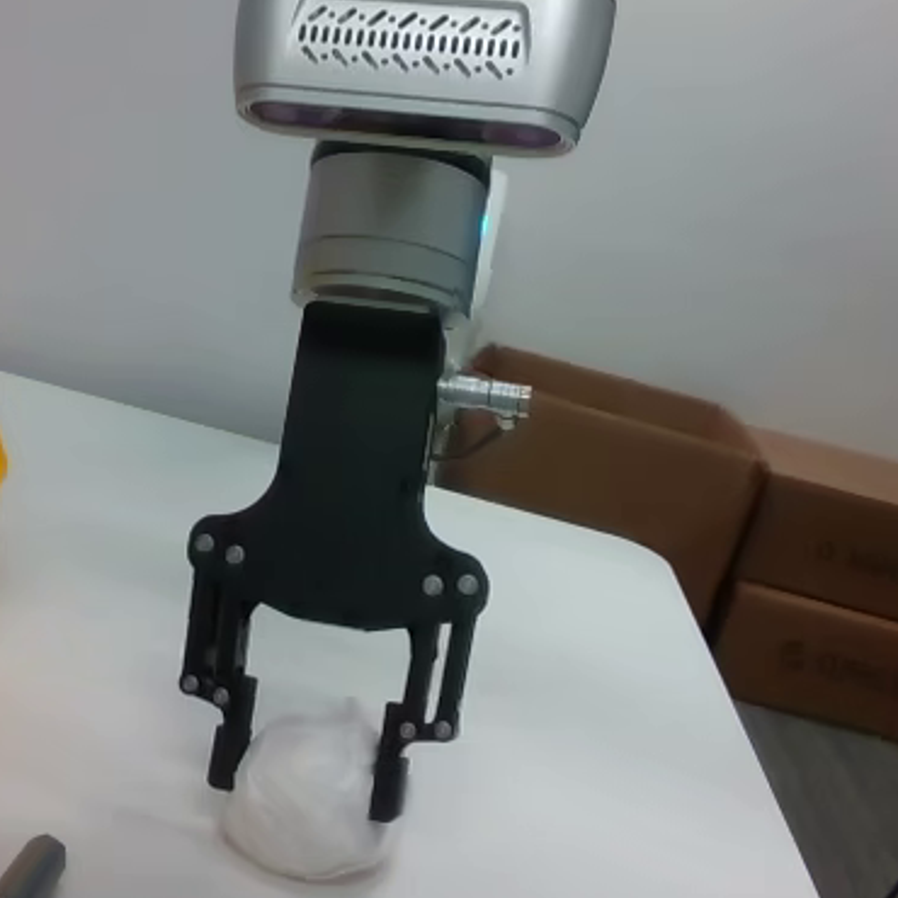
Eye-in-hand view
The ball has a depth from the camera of 17.2 inches.
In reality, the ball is 1.8 inches wide.
